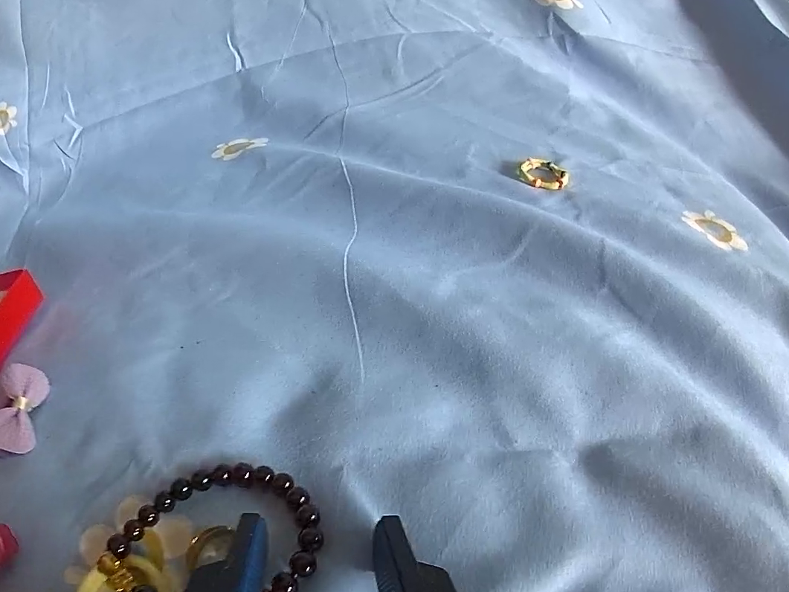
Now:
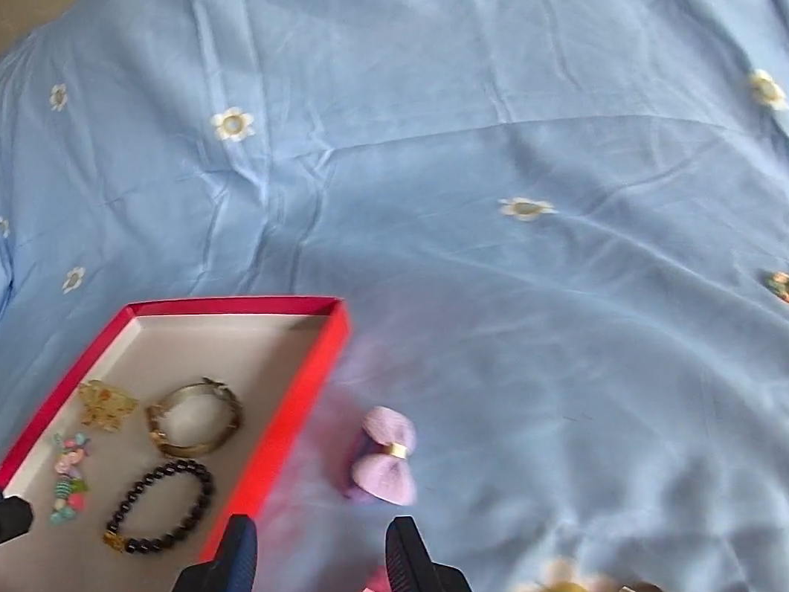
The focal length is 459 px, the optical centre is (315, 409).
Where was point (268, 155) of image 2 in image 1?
[28, 143]
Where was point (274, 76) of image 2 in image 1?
[38, 65]
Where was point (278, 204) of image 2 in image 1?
[37, 188]
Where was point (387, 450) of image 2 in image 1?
[13, 404]
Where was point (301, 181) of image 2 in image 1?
[56, 162]
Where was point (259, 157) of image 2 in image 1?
[20, 146]
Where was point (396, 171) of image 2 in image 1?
[134, 137]
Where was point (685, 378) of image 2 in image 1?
[329, 280]
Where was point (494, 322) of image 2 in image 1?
[147, 263]
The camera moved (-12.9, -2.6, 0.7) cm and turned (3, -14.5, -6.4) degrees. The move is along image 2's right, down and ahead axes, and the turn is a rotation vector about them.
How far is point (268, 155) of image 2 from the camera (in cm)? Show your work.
In image 1: (28, 143)
Lens distortion: too large to triangulate
Estimated depth ≈ 44.4 cm
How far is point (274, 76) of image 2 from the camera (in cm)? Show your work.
In image 1: (38, 65)
Lens distortion: too large to triangulate
Estimated depth ≈ 41.5 cm
